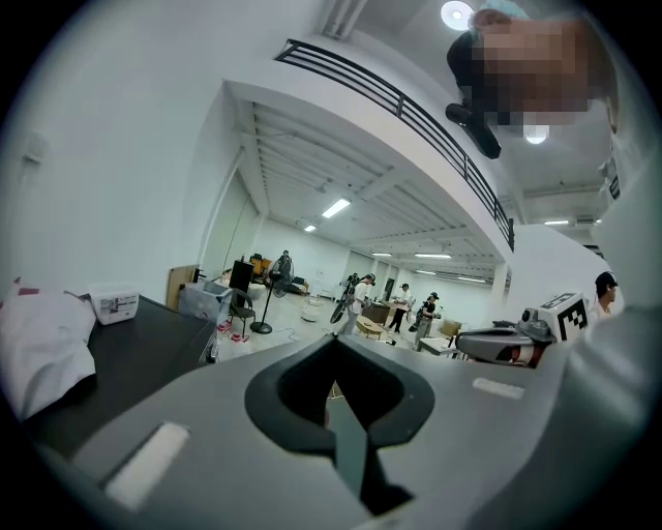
1. Roughly how far is the spot at pixel (297, 265) from the spot at pixel (224, 150) in the actual scene? (in meters) Format: JSON
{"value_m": 4.15}
2. distance camera the spot at pixel (216, 272)
(in meters) Format: JSON
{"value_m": 2.73}
3. Find the distance between the spot at pixel (415, 361) and the camera. (in meters) Format: JSON
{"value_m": 0.06}
4. So which is further, the spot at pixel (297, 265) or the spot at pixel (461, 196)? Format: JSON
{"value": "spot at pixel (297, 265)"}
5. Distance of the spot at pixel (224, 150) from camera < 0.8 m? Format: JSON
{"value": false}
6. Report the depth value at the spot at pixel (331, 214). (in meters) Format: JSON
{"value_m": 3.16}
7. Is the separation between the spot at pixel (286, 123) and the camera under 3 m? Format: JSON
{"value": true}
